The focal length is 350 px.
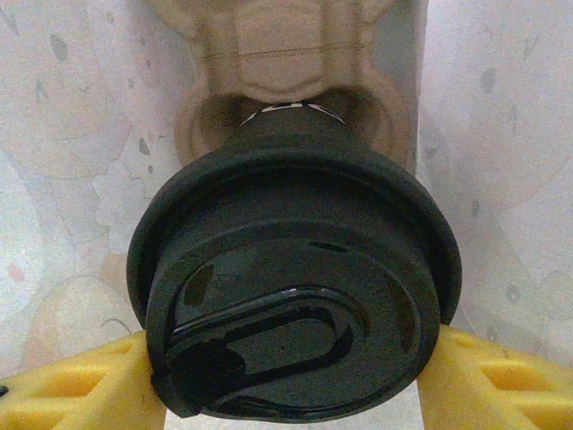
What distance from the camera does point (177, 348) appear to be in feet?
0.260

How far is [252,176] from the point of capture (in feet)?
0.250

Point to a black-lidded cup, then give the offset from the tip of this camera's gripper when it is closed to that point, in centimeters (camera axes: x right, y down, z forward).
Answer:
(296, 269), offset (0.1, -2.4, -2.2)

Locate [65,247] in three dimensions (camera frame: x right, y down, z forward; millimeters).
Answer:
(-77, 11, 120)

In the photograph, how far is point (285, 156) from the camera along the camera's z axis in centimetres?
7.2

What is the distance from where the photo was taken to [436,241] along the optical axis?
8.3cm

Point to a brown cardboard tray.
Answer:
(286, 54)

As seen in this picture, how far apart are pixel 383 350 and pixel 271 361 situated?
27 millimetres

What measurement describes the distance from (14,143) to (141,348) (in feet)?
0.253

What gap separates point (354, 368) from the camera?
8.5 cm

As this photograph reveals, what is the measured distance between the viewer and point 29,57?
0.113 metres

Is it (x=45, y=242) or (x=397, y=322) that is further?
(x=45, y=242)

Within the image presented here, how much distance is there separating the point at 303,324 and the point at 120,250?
0.322 ft

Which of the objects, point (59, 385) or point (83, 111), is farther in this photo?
point (83, 111)

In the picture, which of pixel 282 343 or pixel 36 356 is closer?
pixel 282 343

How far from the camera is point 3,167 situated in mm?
102

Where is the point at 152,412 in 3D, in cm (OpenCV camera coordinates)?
(-3.3, 4.8, 8.4)

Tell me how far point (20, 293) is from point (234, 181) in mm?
78

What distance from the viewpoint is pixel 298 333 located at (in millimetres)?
79
